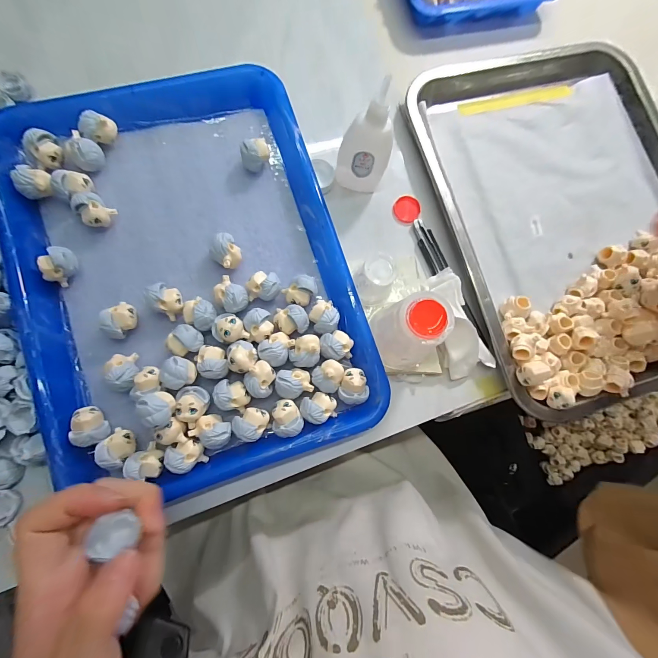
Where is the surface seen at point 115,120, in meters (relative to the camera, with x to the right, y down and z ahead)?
(-0.185, -0.179, 0.282)

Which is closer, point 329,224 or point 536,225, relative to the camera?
point 329,224

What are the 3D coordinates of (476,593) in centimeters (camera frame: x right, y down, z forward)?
(9.4, 17.1, 20.0)

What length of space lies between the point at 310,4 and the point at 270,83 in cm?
12.8

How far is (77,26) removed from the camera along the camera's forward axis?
32.7cm

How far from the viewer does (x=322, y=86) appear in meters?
0.330

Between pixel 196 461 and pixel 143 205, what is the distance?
0.716 feet

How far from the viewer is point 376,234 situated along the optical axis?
0.314m

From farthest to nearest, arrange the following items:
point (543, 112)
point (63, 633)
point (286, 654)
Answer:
1. point (543, 112)
2. point (286, 654)
3. point (63, 633)

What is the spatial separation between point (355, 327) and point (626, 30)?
548 millimetres

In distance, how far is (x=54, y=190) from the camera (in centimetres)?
25.5

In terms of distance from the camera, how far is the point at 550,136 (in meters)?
0.361

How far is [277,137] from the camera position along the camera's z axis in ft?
1.000

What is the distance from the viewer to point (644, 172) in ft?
1.182

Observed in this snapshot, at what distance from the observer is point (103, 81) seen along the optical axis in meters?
0.306

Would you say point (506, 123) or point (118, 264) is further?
point (506, 123)

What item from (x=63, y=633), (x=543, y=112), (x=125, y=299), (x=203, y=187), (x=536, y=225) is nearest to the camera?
(x=63, y=633)

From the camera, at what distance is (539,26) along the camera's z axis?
15.51 inches

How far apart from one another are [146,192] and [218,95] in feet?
0.374

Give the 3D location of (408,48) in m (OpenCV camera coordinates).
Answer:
(0.083, -0.297, 0.366)

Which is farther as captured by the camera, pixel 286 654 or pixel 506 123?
pixel 506 123

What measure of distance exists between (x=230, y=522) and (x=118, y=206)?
0.315m

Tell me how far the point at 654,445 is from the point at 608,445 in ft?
0.203
